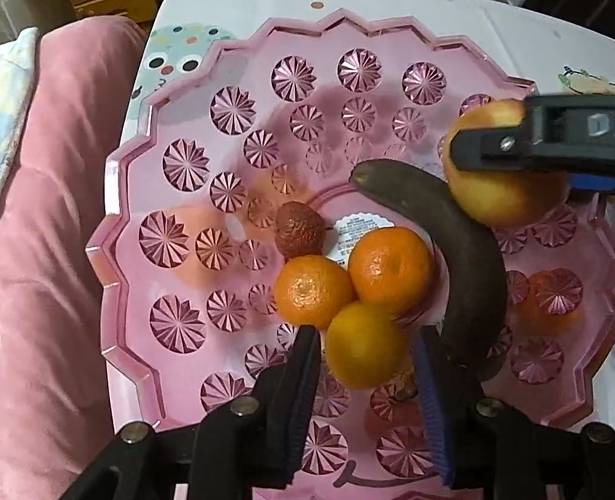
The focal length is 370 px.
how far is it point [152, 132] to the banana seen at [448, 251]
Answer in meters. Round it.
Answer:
0.17
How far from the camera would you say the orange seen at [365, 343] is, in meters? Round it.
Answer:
0.16
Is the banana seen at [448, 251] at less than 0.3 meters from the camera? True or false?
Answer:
True.
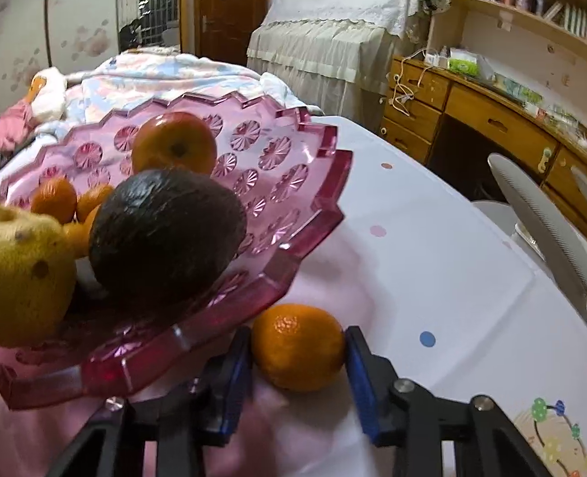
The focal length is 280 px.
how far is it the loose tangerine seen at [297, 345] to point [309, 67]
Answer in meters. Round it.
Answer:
1.72
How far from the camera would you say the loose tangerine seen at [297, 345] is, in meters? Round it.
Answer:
0.10
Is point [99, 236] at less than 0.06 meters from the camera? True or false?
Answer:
False.
